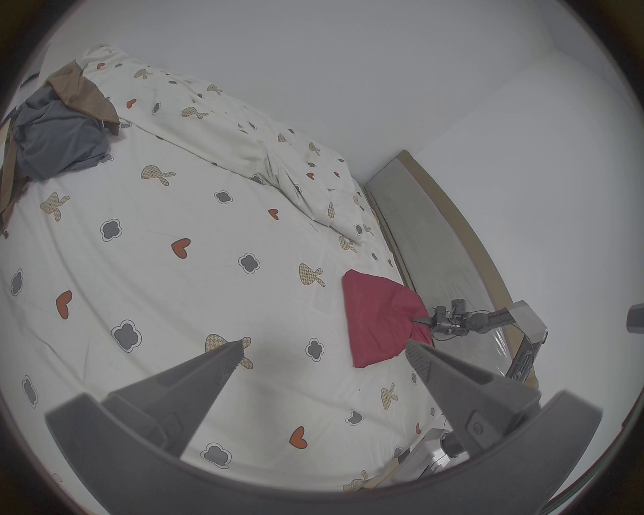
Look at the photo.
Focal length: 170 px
> So how far away from us is the point at <367, 262> in this picture?
27.1 inches
> So how far away from us is the point at <391, 142> in this picture?
39.2 inches
> So how far away from us is the point at <187, 170> in this picture?
13.9 inches
